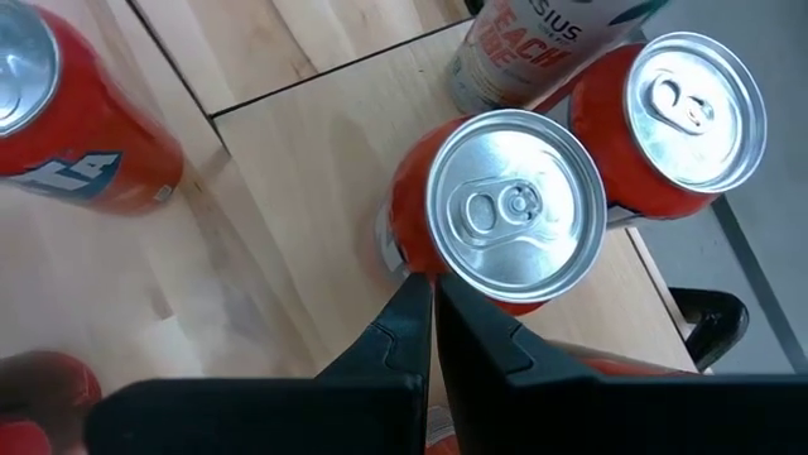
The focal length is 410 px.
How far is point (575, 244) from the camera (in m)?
0.116
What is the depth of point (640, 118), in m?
0.128
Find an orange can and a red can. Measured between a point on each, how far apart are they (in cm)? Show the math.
Orange can: at (493, 216), depth: about 11.2 cm
Red can: at (669, 113), depth: about 12.8 cm
Offset in the image plane: about 6.8 cm
Depth offset = 12.8 - 11.2 = 1.6 cm
Total distance = sqrt(offset in the image plane^2 + depth offset^2) = sqrt(6.8^2 + 1.6^2) = 7.0 cm
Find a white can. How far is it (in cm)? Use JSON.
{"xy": [534, 39], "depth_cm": 16.6}
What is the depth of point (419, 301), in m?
0.085
